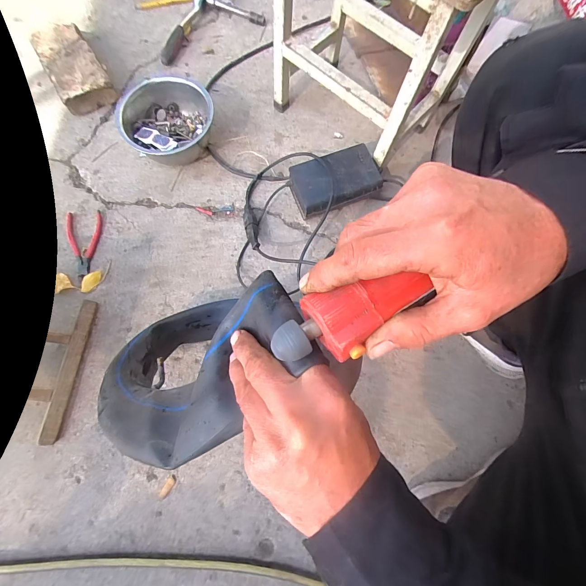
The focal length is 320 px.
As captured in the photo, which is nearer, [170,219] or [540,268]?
[540,268]

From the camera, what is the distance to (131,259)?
24.14 inches

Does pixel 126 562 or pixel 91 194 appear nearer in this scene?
pixel 126 562

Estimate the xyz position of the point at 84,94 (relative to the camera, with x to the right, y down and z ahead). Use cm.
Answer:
(-42.1, -40.1, 64.7)

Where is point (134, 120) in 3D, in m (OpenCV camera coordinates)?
(-0.325, -0.353, 0.658)

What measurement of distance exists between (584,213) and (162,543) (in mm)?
639

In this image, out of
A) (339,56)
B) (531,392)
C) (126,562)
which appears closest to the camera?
(531,392)

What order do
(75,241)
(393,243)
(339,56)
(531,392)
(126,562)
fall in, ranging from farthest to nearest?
1. (339,56)
2. (75,241)
3. (126,562)
4. (531,392)
5. (393,243)

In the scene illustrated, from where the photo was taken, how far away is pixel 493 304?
0.168m

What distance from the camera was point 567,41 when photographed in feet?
0.803

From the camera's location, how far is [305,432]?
170 millimetres

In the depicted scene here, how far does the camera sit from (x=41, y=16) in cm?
71.0

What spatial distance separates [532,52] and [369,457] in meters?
0.334

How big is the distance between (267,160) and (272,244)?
18.8 centimetres

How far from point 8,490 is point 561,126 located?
0.797m

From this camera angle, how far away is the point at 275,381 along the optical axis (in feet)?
0.633

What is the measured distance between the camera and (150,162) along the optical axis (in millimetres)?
665

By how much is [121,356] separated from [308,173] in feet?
1.479

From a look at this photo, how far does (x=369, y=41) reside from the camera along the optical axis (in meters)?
0.792

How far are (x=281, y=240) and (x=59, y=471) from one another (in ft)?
1.772

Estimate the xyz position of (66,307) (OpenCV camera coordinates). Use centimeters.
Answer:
(-40.6, 2.6, 57.6)

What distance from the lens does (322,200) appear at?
0.612 m

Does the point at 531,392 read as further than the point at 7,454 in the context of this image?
No
